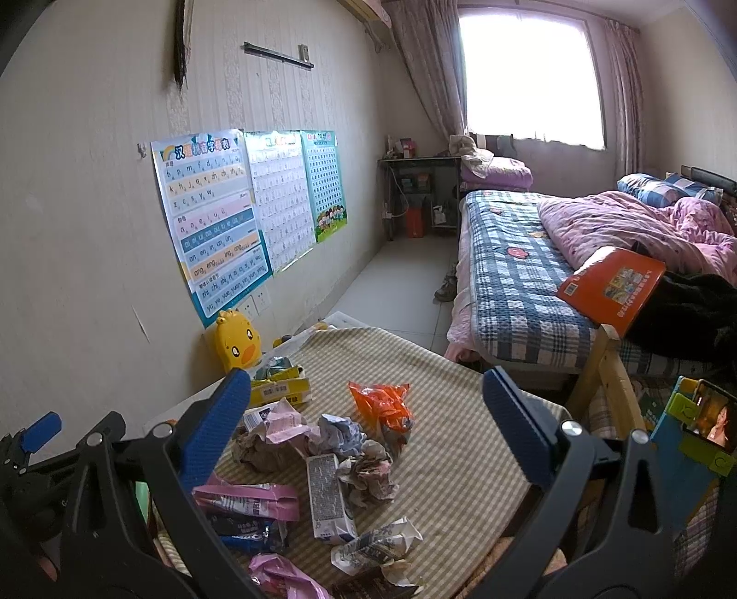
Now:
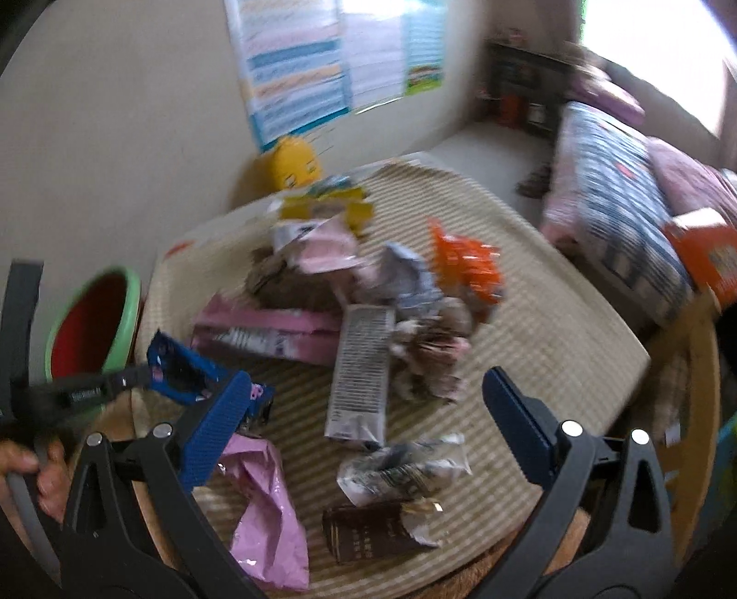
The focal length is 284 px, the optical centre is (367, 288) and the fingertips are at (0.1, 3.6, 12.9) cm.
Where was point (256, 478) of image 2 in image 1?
[282, 573]
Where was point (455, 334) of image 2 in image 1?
[380, 460]
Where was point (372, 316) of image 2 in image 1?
[324, 462]
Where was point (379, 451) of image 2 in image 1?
[353, 540]
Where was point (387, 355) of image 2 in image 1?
[339, 483]
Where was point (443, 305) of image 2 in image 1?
[365, 446]
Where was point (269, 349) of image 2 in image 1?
[249, 510]
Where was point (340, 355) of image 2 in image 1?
[309, 490]
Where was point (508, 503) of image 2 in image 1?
[462, 551]
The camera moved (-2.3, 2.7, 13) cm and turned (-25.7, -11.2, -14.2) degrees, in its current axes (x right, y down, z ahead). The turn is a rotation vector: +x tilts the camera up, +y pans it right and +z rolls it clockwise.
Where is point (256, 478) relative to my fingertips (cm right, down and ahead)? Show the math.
In image 1: (282, 573)
Lens distortion: too large to triangulate
Depth by eye ~ 17.2 cm
Right of the camera ~ -8.6 cm
Down from the camera ~ 14.8 cm
From the fingertips = (right, down, depth) - fingertips = (-8.6, 14.8, 17.2) - (0.1, 3.6, 12.9) = (-8.7, 11.2, 4.3) cm
Between the fingers? no
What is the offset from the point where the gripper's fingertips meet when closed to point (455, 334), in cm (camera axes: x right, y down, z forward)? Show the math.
In image 1: (380, 460)
Lens distortion: too large to triangulate
Depth by eye ~ 20.1 cm
Right of the camera ~ 6.5 cm
Down from the camera ~ 3.4 cm
From the fingertips = (right, down, depth) - fingertips = (6.5, 3.4, 20.1) - (0.1, 3.6, 12.9) = (6.4, -0.2, 7.2) cm
Between the fingers? no
